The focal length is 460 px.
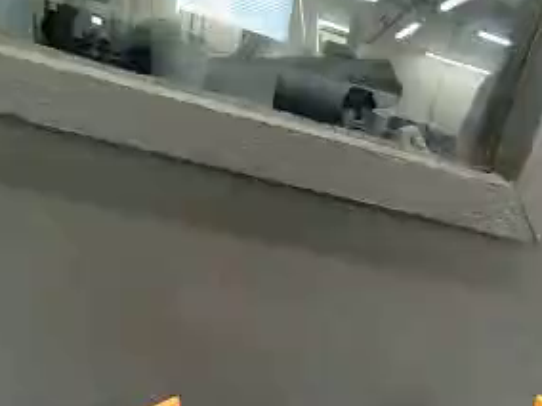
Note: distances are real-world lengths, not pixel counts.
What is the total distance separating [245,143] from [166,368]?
10.6cm

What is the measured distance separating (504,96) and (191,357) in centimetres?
17.2

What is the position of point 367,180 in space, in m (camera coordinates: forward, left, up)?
(0.172, -0.036, 0.008)

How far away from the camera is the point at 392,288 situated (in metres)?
0.189

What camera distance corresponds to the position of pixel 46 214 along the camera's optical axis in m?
0.195

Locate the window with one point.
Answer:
(371, 79)

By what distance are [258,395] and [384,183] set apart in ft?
0.371

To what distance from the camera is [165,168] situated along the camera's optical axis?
0.187 meters

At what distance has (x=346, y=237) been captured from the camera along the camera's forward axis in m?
0.187

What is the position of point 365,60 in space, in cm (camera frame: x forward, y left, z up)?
(19.0, -3.8, 5.4)

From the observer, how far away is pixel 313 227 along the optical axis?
0.187 m

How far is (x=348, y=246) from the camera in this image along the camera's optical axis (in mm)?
187

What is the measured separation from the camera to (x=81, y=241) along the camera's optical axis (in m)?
0.196

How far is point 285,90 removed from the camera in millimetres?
193

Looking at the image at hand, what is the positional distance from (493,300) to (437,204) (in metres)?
0.056
